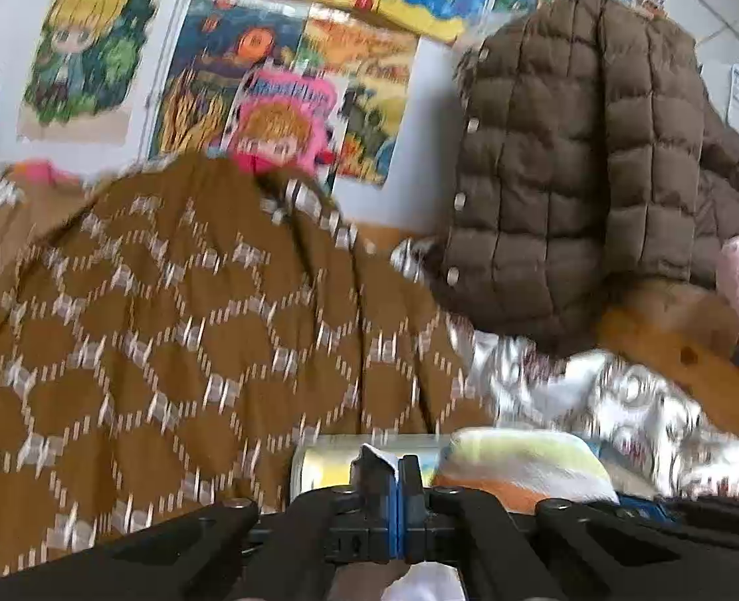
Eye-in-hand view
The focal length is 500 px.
> What's the camera depth reading for the brown quilted jacket at pixel 584,169 in centimeters?
73.7
> I'm wondering how far the brown quilted jacket at pixel 584,169 is from pixel 451,26. Report lengths in centimeters.
57.2
> Straight-line distance, pixel 115,510 to pixel 514,208 in centimeters?
72.6
> Which is nearer to the camera, would you say: pixel 690,338 or pixel 115,510?
pixel 115,510
